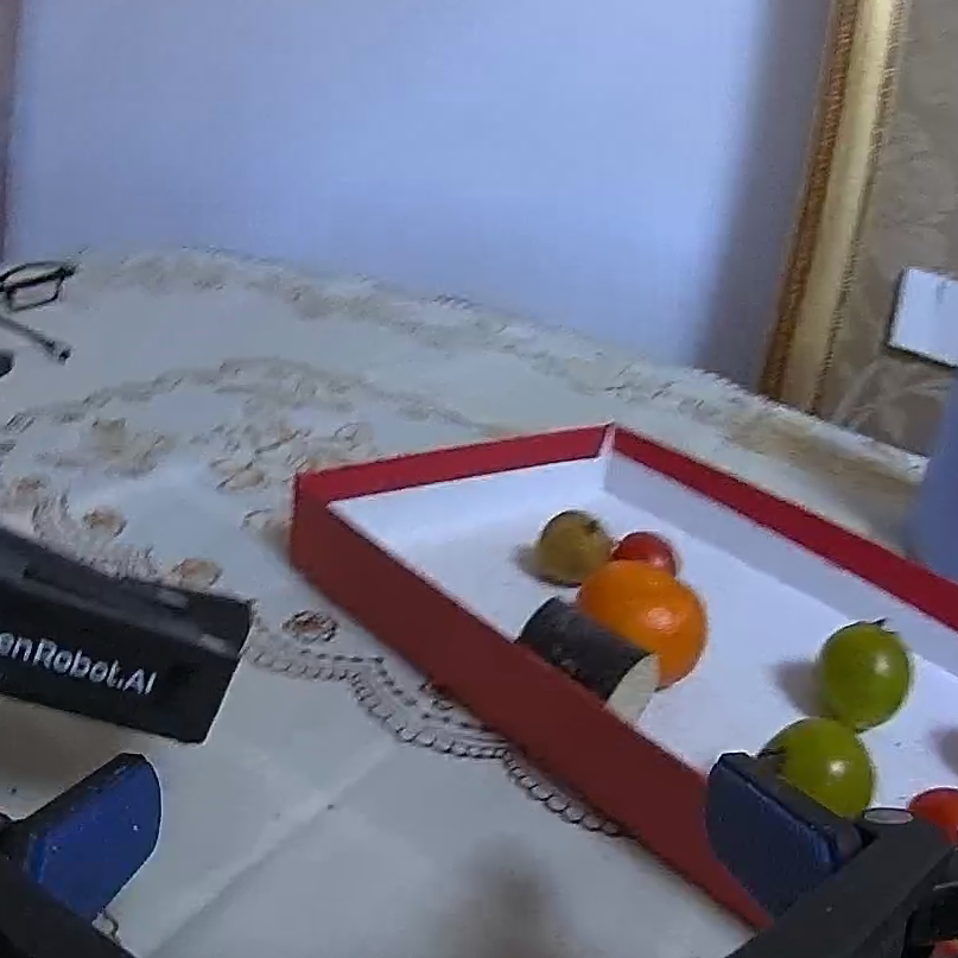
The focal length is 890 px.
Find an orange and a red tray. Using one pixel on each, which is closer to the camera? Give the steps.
Orange: at (638, 603), depth ≈ 27.1 cm
Red tray: at (784, 592), depth ≈ 35.9 cm
Comparison: 27.1 < 35.9
Closer to the camera: orange
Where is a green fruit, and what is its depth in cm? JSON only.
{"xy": [862, 663], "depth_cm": 26.5}
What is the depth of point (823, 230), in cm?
83.5
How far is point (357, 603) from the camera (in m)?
0.296
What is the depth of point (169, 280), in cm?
76.9
